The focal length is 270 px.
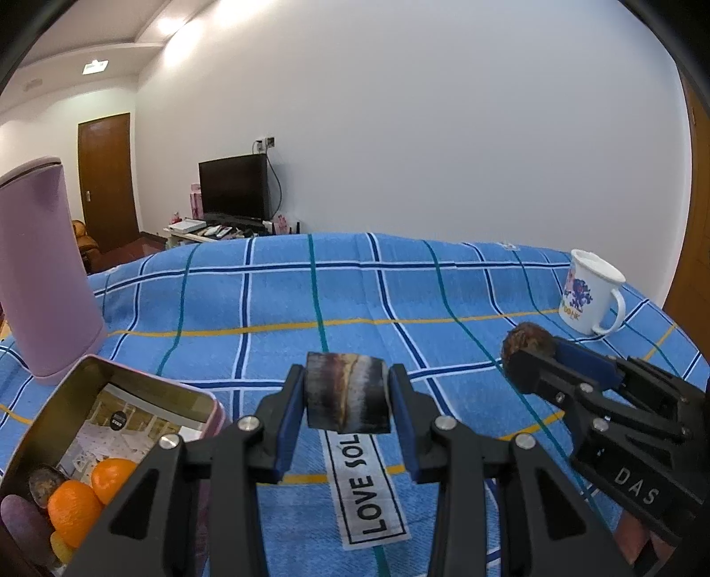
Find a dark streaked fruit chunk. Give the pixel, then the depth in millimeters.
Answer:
[347, 400], 103 millimeters

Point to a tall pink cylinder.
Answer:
(40, 266)

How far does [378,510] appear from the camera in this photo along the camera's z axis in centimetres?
12.1

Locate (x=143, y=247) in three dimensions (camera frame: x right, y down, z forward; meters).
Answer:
(-2.735, -0.749, 2.831)

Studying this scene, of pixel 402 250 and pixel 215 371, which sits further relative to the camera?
pixel 402 250

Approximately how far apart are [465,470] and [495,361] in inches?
8.24

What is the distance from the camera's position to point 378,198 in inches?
52.82

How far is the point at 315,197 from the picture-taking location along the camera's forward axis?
152.3 centimetres

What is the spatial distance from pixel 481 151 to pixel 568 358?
121.8 cm

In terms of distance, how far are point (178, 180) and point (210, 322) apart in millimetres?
2797

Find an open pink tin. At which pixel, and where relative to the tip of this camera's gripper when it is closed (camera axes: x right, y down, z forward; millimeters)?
(142, 391), offset (-155, 31, 24)

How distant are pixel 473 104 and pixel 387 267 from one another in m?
1.153

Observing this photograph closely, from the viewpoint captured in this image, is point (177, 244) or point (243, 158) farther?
point (177, 244)

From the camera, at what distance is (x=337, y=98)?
3.849 feet

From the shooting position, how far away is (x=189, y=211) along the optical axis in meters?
2.244

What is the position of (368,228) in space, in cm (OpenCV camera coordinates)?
(11.3, -41.3, 144.5)

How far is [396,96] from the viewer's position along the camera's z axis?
103.6 centimetres

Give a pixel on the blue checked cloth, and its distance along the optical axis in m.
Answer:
[355,302], 0.303 m

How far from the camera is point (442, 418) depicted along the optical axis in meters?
0.078

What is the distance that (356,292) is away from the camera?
307 mm

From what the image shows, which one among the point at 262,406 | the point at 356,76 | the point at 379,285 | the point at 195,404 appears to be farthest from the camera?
the point at 356,76
